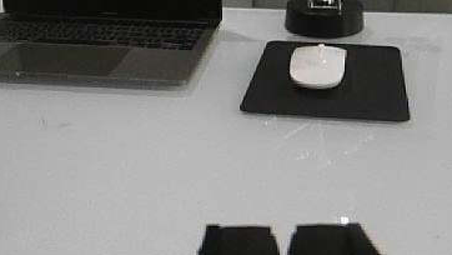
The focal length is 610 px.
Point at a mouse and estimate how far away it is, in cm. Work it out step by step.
Position in the image: (316, 64)
Endpoints: (289, 66), (345, 66)
Span in the image = 345 − 289 = 56 px
True span ≈ 5.9 cm
Depth = focal length × true span / span in the image = 610 × 5.9 / 56 = 64.3 cm
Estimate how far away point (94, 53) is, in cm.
75.0
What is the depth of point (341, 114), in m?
0.576
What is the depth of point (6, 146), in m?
0.553
